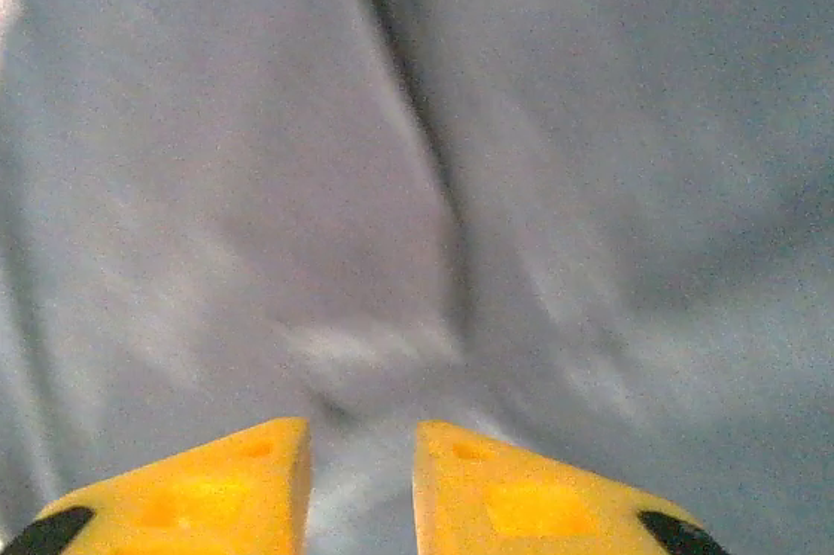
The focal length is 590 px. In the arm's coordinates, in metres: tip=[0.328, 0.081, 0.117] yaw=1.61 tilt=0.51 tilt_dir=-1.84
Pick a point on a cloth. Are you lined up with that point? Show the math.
Cloth: pixel (253, 179)
Going straight down, the gripper lands at: (525, 249)
Offset right in the picture ≈ -0.107 m
Offset up in the picture ≈ 0.011 m
Picture right, in the arm's axes = (cos(yaw), sin(yaw)) = (cos(1.61), sin(1.61)) = (-0.039, 0.999)
Picture up, in the arm's axes = (-sin(yaw), cos(yaw)) = (-0.999, -0.039)
Move = offset right × picture right + offset up × picture up = -0.107 × (-0.039, 0.999) + 0.011 × (-0.999, -0.039) = (-0.007, -0.107) m
New position = tip + move = (0.328, 0.081) + (-0.007, -0.107) = (0.321, -0.026) m
Distance to move = √((-0.007)² + (-0.107)²) = 0.107 m
Lined up (within 0.02 m)? 0.107 ≥ 0.02, so no
